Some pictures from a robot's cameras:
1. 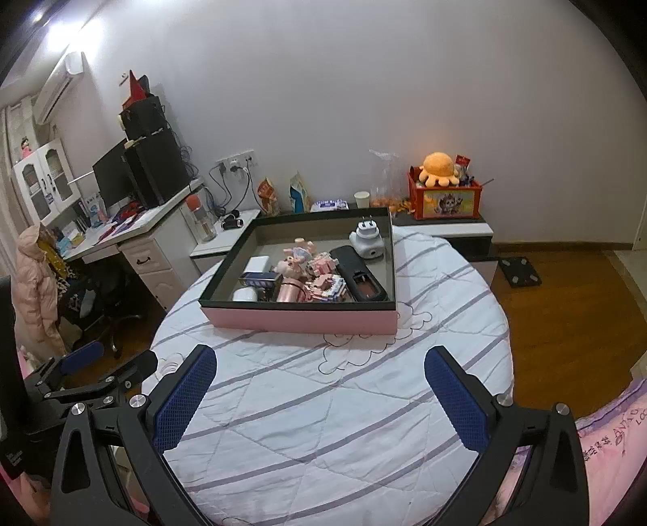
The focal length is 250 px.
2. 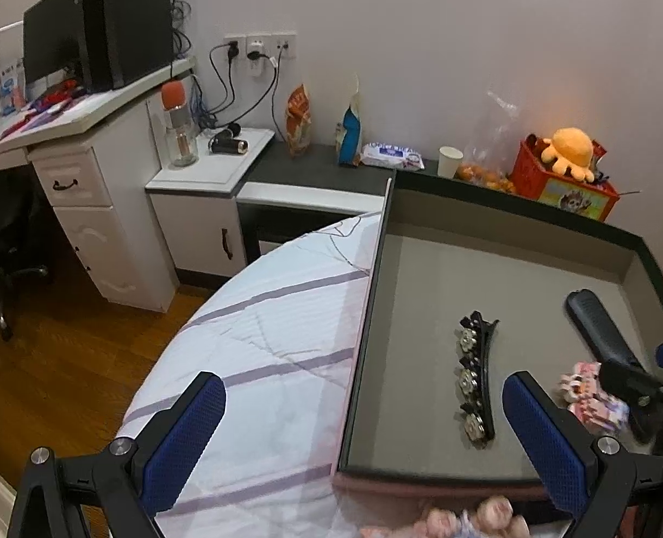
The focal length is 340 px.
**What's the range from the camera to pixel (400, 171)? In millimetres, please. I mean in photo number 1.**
1131

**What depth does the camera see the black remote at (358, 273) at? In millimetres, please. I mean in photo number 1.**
377

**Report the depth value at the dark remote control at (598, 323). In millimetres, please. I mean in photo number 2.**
216

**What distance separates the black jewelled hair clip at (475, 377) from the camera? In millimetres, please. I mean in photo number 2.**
188

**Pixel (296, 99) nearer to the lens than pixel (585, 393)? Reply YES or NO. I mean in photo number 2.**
NO.

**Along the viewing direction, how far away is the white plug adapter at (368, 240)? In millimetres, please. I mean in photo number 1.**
402

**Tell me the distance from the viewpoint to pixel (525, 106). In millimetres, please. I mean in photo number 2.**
853

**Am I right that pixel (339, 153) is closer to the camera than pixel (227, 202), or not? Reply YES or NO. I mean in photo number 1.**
YES.

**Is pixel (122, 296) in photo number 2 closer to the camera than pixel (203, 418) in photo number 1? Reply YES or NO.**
NO.

